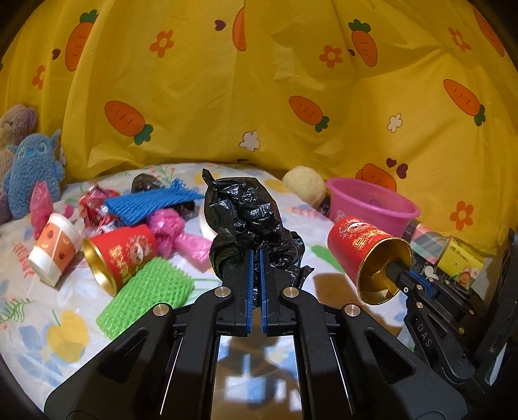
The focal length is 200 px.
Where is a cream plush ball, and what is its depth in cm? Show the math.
Position in the image: (304, 181)
Endpoints: (291, 170), (323, 198)
Apparent size = sqrt((323 - 291)**2 + (198 - 170)**2) = 43 px
Real size ~ 13.0 cm
Distance = focal length * real size / apparent size = 200 * 13.0 / 43 = 60.5 cm
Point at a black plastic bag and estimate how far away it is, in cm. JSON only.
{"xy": [242, 212], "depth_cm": 11.8}
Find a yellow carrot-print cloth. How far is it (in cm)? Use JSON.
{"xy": [400, 95], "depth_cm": 42.8}
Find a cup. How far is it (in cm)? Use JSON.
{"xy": [364, 250], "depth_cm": 14.0}
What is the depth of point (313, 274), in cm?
26.3
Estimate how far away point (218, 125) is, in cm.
46.1
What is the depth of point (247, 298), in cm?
7.1
